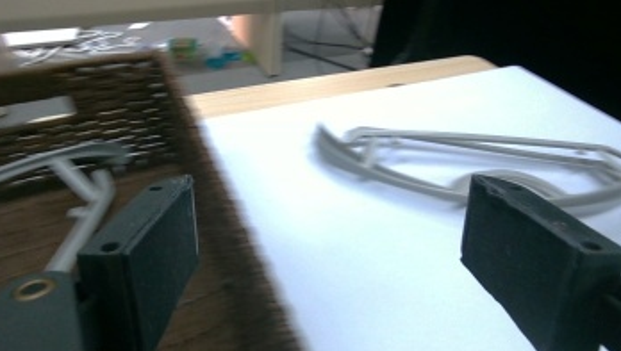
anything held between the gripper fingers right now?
No, the fingers are open with nothing gripped between them.

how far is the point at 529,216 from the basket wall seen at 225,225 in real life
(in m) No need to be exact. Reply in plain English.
The estimated distance from the point at 529,216 to the basket wall seen at 225,225 is 0.18 metres.

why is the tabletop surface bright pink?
it's white, not pink

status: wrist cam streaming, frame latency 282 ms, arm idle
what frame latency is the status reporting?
Frame latency is reported as 282 ms.

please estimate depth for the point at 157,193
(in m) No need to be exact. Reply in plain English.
Along the camera's viewing axis, the point at 157,193 is 0.09 metres out.

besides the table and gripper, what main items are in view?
brown woven basket, grey plastic hangers

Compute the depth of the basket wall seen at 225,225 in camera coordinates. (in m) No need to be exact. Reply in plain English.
The z-distance from the camera to the basket wall seen at 225,225 is 0.23 metres.

